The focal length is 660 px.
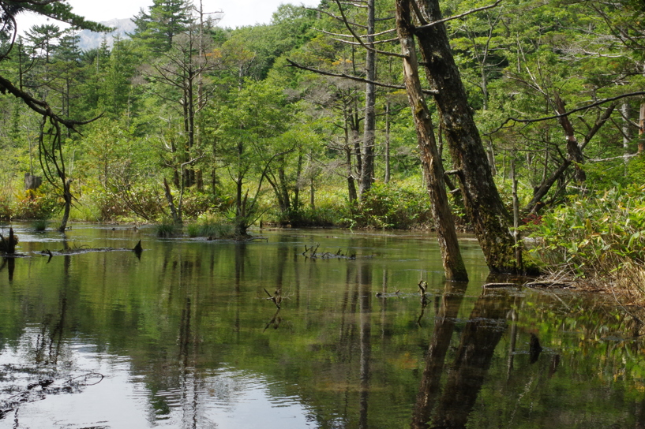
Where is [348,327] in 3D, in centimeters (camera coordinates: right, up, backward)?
(22, -98, -571)

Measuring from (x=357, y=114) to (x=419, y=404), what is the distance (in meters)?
26.4

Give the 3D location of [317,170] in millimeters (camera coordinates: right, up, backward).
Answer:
(-182, 1653, -24728)

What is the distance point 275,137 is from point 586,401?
59.0ft

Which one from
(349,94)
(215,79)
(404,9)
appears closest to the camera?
(404,9)

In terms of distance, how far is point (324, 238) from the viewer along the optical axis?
18826 millimetres

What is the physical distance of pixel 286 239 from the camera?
714 inches

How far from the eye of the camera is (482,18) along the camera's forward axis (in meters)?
34.2

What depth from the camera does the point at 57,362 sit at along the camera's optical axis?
4.28 m

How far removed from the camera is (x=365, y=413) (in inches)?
134

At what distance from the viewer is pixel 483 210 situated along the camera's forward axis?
914cm

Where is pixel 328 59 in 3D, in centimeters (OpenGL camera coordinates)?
(23, 657, -2771)

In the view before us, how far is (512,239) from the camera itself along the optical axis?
9319mm

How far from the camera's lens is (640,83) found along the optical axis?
11165mm

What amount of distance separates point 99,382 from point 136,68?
31.8 m

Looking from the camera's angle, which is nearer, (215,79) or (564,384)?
(564,384)

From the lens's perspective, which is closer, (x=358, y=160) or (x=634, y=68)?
(x=634, y=68)

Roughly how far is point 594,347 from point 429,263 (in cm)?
681

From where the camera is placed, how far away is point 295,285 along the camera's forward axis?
8511mm

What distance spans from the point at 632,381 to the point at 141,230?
731 inches

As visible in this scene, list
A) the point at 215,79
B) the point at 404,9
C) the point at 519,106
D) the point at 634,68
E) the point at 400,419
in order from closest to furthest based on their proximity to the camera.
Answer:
the point at 400,419, the point at 404,9, the point at 634,68, the point at 519,106, the point at 215,79

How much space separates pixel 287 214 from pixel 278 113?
4.94 meters

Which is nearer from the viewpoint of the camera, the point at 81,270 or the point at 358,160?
the point at 81,270
